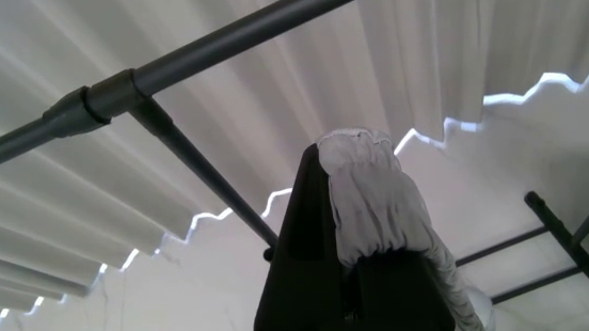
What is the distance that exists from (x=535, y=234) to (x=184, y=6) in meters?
1.270

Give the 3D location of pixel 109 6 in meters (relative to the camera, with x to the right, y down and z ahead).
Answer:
(-0.430, -0.369, 0.803)

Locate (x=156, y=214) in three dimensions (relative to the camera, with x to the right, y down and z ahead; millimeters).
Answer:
(-573, 202, 1450)

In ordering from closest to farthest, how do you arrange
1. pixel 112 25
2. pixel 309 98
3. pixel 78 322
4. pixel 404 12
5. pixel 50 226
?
pixel 112 25 → pixel 404 12 → pixel 309 98 → pixel 50 226 → pixel 78 322

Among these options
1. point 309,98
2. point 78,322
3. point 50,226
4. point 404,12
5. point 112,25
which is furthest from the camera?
point 78,322

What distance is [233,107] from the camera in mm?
1132

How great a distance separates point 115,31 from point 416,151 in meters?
1.161

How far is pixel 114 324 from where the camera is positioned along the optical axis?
4.899ft

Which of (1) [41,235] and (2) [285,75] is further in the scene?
(1) [41,235]

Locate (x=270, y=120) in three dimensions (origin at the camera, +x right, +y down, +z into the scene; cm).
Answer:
(-8.2, -15.8, 121.0)

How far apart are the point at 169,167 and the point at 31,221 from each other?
0.546 meters

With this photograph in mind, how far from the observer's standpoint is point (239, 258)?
1.463m

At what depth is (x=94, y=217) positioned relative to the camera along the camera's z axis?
1.342 meters

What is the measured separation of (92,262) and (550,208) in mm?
1869

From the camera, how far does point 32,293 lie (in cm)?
160.7

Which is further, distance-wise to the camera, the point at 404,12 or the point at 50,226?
the point at 50,226

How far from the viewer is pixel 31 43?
2.645ft

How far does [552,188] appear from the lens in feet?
3.905

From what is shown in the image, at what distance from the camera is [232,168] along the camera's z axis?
1336mm

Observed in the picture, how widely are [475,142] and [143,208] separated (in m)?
1.363

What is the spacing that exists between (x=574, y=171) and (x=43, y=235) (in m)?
1.973

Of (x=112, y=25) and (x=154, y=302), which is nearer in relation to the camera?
(x=112, y=25)

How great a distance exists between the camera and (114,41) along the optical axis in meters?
0.861
